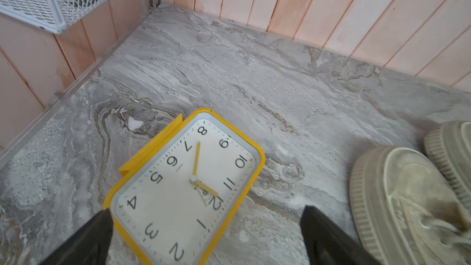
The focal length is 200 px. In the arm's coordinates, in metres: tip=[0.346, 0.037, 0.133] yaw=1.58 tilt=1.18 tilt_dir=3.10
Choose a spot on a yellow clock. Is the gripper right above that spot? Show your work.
Yellow clock: pixel (176, 198)
Spot straight below the gripper: (193, 245)
Error right in the image ≈ -0.018 m
Error up in the image ≈ 0.034 m
Image right, in the arm's axes = (cos(yaw), sin(yaw)) = (cos(1.58), sin(1.58)) = (-0.009, 1.000)
Image up, in the arm's axes = (-sin(yaw), cos(yaw)) = (-1.000, -0.009)
Move = error right · image right + error up · image up = -0.018 · (-0.009, 1.000) + 0.034 · (-1.000, -0.009) = (-0.034, -0.018) m
Goal = tip + move = (0.346, 0.037) + (-0.034, -0.018) = (0.312, 0.019) m
Distance to move = √((-0.034)² + (-0.018)²) = 0.038 m
Lined up (within 0.02 m)? 0.038 ≥ 0.02, so no
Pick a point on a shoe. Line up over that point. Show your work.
Shoe: pixel (418, 230)
Spot straight below the gripper: (193, 245)
Error right in the image ≈ 0.202 m
Error up in the image ≈ 0.010 m
Image right, in the arm's axes = (cos(yaw), sin(yaw)) = (cos(1.58), sin(1.58)) = (-0.009, 1.000)
Image up, in the arm's axes = (-sin(yaw), cos(yaw)) = (-1.000, -0.009)
Move = error right · image right + error up · image up = 0.202 · (-0.009, 1.000) + 0.010 · (-1.000, -0.009) = (-0.012, 0.202) m
Goal = tip + move = (0.346, 0.037) + (-0.012, 0.202) = (0.334, 0.239) m
Distance to move = √((-0.012)² + 0.202²) = 0.202 m
Lined up before the move (within 0.02 m)? 0.202 ≥ 0.02, so no
